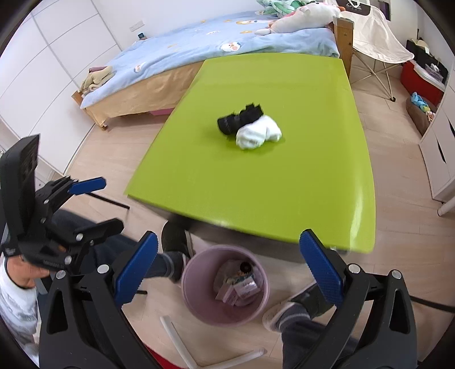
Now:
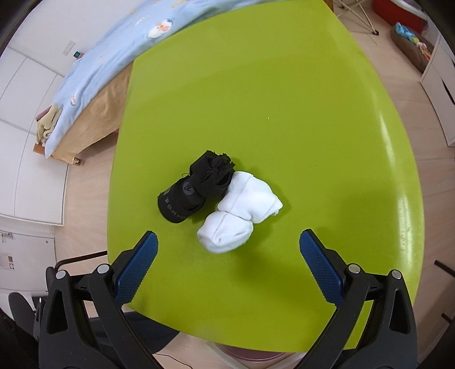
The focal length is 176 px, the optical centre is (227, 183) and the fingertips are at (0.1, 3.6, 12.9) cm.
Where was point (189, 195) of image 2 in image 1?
[237, 121]
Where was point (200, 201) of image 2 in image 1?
[240, 126]
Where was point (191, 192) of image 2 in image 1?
[238, 119]
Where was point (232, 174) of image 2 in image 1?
[260, 115]
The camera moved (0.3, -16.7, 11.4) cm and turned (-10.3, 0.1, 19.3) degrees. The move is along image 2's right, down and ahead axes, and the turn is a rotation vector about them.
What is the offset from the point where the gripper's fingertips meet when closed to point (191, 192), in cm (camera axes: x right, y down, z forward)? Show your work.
In image 1: (238, 119)
Lens distortion: small
Corrected for the turn = (238, 119) rotated by (10.3, -0.1, -19.3) degrees = (209, 81)
Disparity in y = 81 - 192 = -111 px
Pixels from centre = 81 - 183 = -102 px
Depth = (focal length × move down - pixels from centre × move ahead) / disparity = (176 × (-16.7) - (-102) × 11.4) / (-111) = (-2939.2 - (-1162.8)) / (-111) = -1776.4 / (-111) = 16.0 cm
Right of the camera = (x - centre x) × depth / focal length = (191 - 227) × 16.0 / 176 = -3.3 cm
Down from the camera = (y - centre y) × depth / focal length = (192 - 183) × 16.0 / 176 = 0.8 cm
From the fingertips = (right, down, depth) - fingertips = (-3.3, 0.8, 16.0) - (0.1, 3.6, 12.9) = (-3.4, -2.8, 3.1) cm
Is that point where the fingertips would close? no
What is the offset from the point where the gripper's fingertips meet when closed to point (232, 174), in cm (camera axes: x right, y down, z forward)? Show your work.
In image 1: (260, 115)
Lens distortion: too large to triangulate
Depth by eye ≈ 13.6 cm
Right of the camera = (x - centre x) × depth / focal length = (232 - 227) × 13.6 / 176 = 0.4 cm
Down from the camera = (y - centre y) × depth / focal length = (174 - 183) × 13.6 / 176 = -0.7 cm
From the fingertips = (right, down, depth) - fingertips = (0.4, -0.7, 13.6) - (0.1, 3.6, 12.9) = (0.3, -4.3, 0.7) cm
Is that point where the fingertips would close? no
